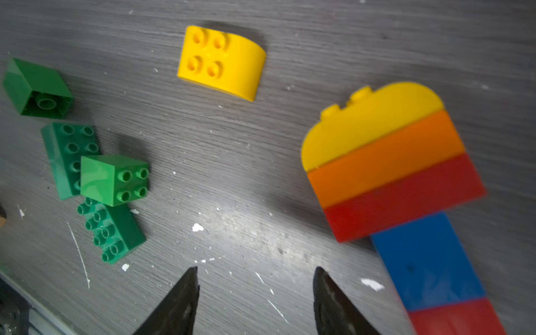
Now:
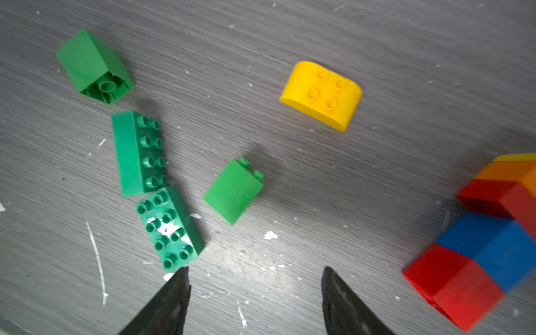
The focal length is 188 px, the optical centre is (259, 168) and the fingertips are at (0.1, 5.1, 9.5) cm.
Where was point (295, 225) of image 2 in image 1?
[218, 216]
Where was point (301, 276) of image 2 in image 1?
[231, 270]
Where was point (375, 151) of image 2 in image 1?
[294, 118]
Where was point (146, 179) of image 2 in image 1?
[74, 183]
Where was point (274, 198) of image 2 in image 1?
[195, 188]
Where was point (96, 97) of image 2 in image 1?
[42, 115]
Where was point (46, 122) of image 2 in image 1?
[31, 143]
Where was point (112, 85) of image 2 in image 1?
[51, 102]
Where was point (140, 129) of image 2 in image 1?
[64, 137]
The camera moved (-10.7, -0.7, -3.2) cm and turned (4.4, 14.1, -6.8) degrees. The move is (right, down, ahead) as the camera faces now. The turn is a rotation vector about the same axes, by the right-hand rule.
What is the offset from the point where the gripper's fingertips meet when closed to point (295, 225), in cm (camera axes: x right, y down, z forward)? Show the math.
In image 1: (218, 216)
Lens distortion: small
Without the rotation = (218, 216) rotated by (-4.4, -14.1, 6.8) degrees = (157, 228)
Disparity in x = 157 - 295 = -138 px
Pixels from centre = 157 - 259 = -102 px
Depth = (focal length * move right - pixels from centre * move ahead) / disparity = (188 * (-10.7) - (-102) * (-3.2)) / (-138) = (-2011.6 - 326.4) / (-138) = -2338 / (-138) = 16.9 cm
Right of the camera ~ 3.3 cm
Down from the camera ~ 4.8 cm
From the fingertips = (right, down, depth) - fingertips = (3.3, 4.8, 16.9) - (0.1, 5.1, 9.5) = (3.2, -0.3, 7.4) cm
If I closed now, would that point be between the fingertips? no
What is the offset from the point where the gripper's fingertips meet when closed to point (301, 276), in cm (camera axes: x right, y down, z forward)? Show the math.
In image 1: (231, 270)
Lens distortion: small
Without the rotation = (231, 270) rotated by (-4.4, -14.1, 6.8) degrees = (163, 291)
Disparity in x = 163 - 301 = -138 px
Pixels from centre = 163 - 259 = -96 px
Depth = (focal length * move right - pixels from centre * move ahead) / disparity = (188 * (-10.7) - (-96) * (-3.2)) / (-138) = (-2011.6 - 307.2) / (-138) = -2318.8 / (-138) = 16.8 cm
Right of the camera ~ 3.8 cm
Down from the camera ~ 9.0 cm
From the fingertips = (right, down, depth) - fingertips = (3.8, 9.0, 16.8) - (0.1, 5.1, 9.5) = (3.7, 3.9, 7.3) cm
If I closed now, would that point be between the fingertips? no
